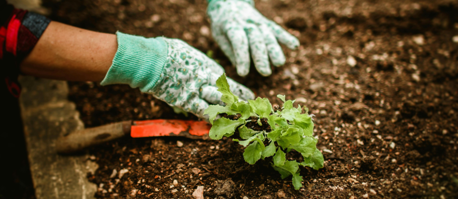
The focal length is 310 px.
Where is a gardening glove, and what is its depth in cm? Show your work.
Location: (170, 73)
Opposite edges: (115, 55), (253, 97)
Apparent span = sqrt((253 - 115)^2 + (97 - 55)^2) = 144 px
Real span: about 22.9 cm
Distance = focal length * real span / apparent span = 310 * 22.9 / 144 = 49.3 cm
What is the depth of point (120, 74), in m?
0.472
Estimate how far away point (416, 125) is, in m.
0.538
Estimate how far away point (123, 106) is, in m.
0.576
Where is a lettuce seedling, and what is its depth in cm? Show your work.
Location: (274, 140)
Opposite edges: (210, 105), (323, 161)
Apparent span = sqrt((323 - 210)^2 + (161 - 105)^2) = 126 px
Real span: about 17.3 cm
Distance = focal length * real span / apparent span = 310 * 17.3 / 126 = 42.6 cm
